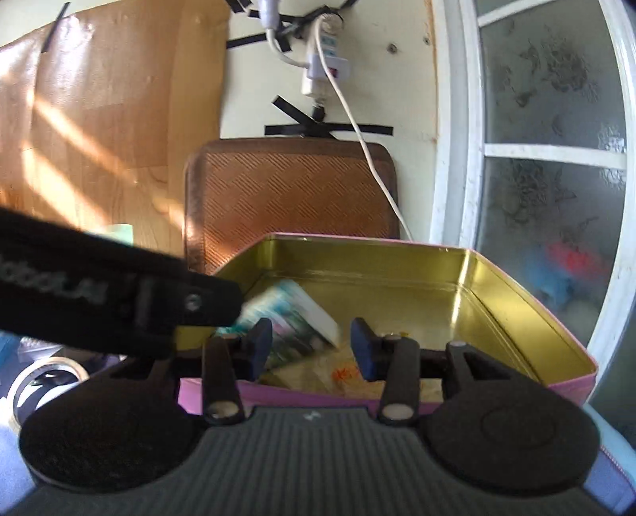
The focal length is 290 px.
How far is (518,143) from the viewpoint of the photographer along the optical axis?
14.74 inches

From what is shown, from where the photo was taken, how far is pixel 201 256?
0.462m

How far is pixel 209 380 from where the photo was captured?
67mm

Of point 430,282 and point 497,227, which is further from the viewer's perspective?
point 497,227

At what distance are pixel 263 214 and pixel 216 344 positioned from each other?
391 millimetres

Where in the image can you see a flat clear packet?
[318,373]

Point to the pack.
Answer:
(294, 317)

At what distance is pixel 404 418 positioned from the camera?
5.3cm

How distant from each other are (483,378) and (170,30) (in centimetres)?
59.6

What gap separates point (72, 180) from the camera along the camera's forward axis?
40.8 cm

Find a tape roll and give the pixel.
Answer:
[48, 373]

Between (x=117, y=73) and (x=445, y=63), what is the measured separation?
61.7cm

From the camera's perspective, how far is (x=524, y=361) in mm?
216

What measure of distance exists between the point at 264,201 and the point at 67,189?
0.390m

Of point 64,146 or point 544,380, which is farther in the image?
point 64,146

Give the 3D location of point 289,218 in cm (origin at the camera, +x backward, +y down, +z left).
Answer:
(-47.8, -5.8, 3.1)

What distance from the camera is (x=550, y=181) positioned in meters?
0.322

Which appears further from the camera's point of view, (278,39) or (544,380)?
(278,39)

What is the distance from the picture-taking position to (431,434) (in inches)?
1.82

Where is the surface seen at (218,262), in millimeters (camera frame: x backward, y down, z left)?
(-470, 12, 148)
